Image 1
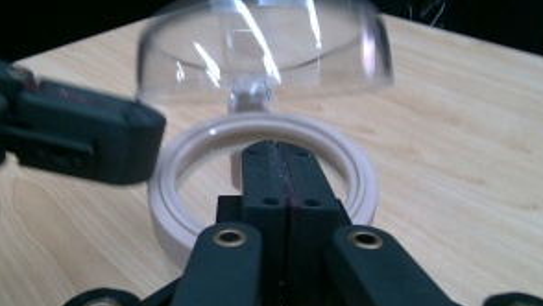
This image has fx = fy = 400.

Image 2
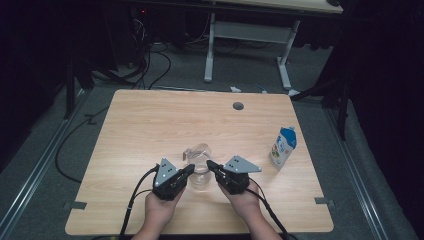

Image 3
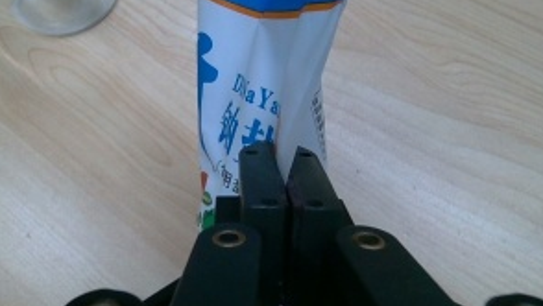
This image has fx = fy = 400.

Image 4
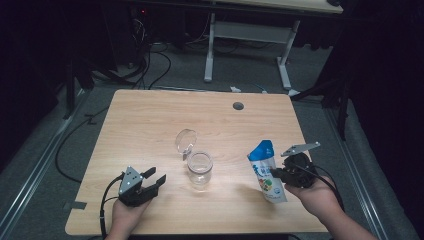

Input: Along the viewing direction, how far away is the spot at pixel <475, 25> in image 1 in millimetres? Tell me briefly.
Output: Somewhere near 1586 mm.
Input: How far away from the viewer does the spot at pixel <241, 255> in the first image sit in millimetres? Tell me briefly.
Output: Depth: 68 mm.
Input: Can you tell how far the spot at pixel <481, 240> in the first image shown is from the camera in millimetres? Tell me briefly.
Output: Approximately 238 mm.
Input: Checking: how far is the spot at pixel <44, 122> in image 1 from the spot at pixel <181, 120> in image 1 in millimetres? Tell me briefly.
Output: Looks like 223 mm.
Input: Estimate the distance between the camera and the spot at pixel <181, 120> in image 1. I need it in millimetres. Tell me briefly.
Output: 327 mm.
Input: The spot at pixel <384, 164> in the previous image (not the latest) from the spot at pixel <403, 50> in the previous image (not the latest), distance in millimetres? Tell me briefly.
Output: Straight line: 77 mm.
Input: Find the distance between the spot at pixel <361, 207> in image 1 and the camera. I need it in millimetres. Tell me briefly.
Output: Approximately 113 mm.
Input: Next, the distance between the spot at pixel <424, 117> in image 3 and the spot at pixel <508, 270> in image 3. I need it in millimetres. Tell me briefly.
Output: Close to 95 mm.
